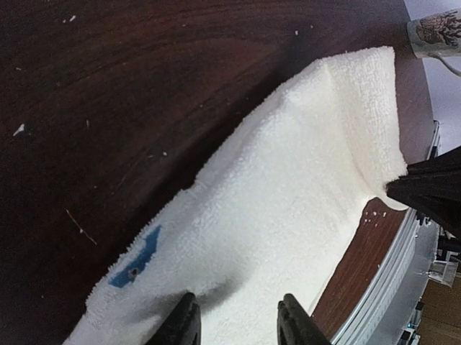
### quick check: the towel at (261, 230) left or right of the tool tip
Right

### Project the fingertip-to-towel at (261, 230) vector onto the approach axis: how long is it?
3.4 cm

